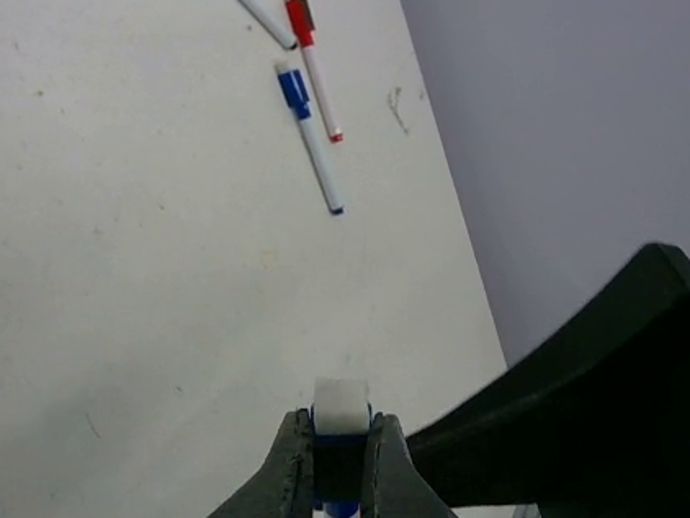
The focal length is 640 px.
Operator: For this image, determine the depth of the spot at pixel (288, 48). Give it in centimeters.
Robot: Looks like 46.6 centimeters.
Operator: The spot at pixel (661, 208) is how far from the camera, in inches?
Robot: Somewhere near 25.7 inches.
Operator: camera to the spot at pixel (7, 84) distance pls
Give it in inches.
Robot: Estimated at 11.0 inches.
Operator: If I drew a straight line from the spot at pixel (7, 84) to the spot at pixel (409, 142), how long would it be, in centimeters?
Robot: About 39.7 centimeters.
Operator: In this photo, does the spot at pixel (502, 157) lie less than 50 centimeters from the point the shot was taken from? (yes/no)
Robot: no
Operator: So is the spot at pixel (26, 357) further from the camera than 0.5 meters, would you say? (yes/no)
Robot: no
